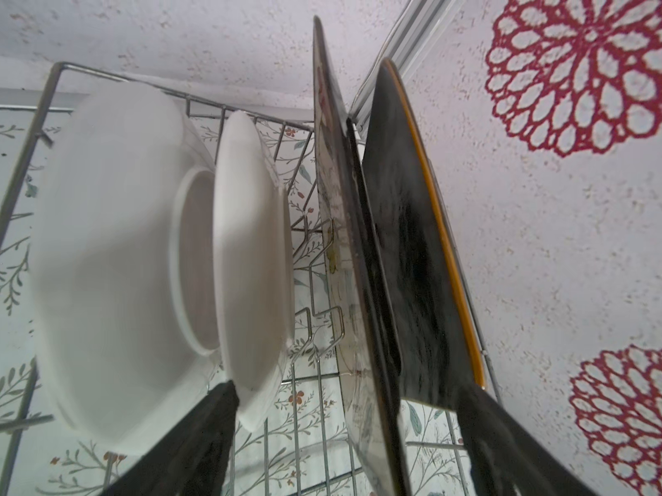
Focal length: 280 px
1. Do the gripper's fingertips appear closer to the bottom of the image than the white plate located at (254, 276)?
yes
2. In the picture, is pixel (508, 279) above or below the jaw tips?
above
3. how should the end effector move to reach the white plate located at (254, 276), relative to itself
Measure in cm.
left by 4.3cm, then up by 1.5cm, then forward by 4.8cm
